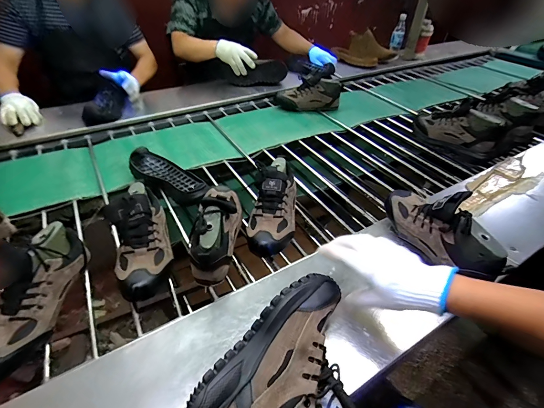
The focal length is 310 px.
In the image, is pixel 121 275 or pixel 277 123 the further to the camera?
pixel 277 123

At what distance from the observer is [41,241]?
0.530 metres

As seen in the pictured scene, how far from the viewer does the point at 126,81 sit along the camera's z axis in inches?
43.82

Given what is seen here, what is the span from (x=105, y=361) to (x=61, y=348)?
348 millimetres

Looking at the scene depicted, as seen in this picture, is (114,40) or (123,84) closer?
(123,84)

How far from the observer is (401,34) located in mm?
1663

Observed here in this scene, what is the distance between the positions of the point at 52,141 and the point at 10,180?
0.749 ft

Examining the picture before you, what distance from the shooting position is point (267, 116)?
1.172 meters

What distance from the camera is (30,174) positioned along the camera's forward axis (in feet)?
2.740

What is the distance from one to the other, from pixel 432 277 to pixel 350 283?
0.173 metres

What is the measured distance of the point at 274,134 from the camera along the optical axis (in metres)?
1.056

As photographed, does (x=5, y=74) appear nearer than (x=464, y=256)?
No

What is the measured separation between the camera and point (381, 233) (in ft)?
2.209

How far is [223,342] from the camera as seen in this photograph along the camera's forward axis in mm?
483

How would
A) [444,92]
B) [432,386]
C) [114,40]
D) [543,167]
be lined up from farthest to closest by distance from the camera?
[444,92] → [114,40] → [432,386] → [543,167]

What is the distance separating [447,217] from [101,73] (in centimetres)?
120.9

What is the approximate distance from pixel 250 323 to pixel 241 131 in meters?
0.733

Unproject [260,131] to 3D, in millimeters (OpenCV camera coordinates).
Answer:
(-41, -252, 1073)

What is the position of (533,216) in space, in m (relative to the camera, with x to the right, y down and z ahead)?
(0.649, 0.030, 0.762)

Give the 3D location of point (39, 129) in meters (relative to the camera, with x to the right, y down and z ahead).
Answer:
(-0.753, -0.242, 0.995)

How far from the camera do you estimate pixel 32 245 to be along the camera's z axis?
51.3 centimetres

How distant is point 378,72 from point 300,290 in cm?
146.5

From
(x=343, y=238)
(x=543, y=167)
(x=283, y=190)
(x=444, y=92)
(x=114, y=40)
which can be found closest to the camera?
(x=343, y=238)
